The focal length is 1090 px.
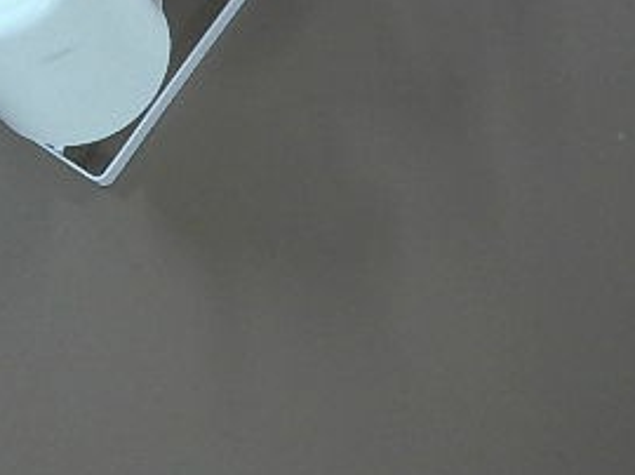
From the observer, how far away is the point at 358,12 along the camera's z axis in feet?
1.678

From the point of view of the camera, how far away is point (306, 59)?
0.509 m

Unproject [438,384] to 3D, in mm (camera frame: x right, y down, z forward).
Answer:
(54, 65, 485)

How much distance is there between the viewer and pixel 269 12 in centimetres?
51.4

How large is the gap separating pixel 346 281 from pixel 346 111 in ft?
0.258

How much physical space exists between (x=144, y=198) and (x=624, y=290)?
221 millimetres

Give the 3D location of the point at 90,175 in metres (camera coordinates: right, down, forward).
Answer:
(-0.103, -0.028, 0.500)

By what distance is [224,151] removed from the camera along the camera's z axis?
505 mm

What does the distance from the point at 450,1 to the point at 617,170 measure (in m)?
0.111

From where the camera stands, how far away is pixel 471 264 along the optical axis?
492mm

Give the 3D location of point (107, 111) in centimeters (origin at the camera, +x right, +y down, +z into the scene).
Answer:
(-7.9, -4.7, 41.1)

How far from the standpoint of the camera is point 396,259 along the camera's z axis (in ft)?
1.621

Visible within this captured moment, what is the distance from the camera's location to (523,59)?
50.5 cm

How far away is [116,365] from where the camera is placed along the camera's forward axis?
0.493 metres

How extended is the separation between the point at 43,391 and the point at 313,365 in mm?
120

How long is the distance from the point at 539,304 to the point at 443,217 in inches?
2.28

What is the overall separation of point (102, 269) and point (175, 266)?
0.033m

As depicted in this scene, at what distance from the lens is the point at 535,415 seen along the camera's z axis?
1.579 ft
